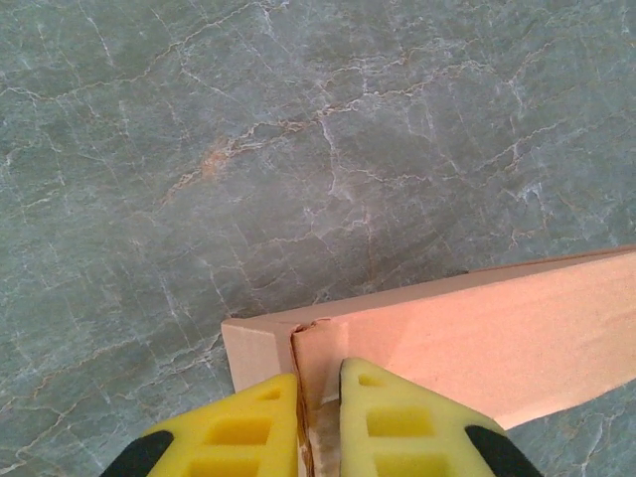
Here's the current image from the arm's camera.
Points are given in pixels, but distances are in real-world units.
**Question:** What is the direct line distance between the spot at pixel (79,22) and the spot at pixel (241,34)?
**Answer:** 7.1 cm

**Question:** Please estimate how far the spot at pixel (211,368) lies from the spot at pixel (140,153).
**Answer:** 10.2 cm

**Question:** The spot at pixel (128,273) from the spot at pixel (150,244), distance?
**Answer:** 1.5 cm

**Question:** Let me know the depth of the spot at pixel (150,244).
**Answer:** 17.3 cm

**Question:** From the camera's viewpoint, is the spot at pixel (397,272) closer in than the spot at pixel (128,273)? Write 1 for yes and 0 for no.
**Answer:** 0

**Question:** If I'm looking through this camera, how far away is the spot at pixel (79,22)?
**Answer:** 16.8 cm

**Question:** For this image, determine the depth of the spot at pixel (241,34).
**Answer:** 19.4 cm

